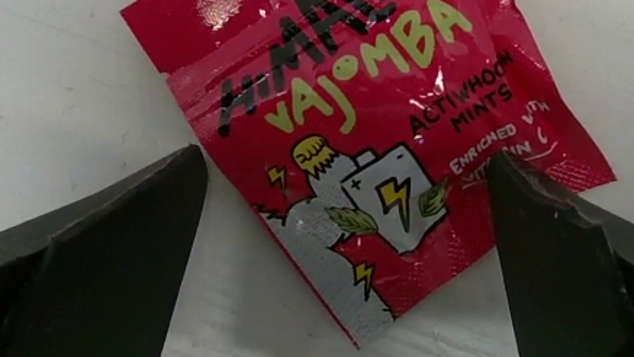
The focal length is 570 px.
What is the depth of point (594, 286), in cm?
8.0
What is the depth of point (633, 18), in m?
0.156
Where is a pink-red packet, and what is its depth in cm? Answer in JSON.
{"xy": [348, 57], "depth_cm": 13.8}
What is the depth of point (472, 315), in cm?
15.1
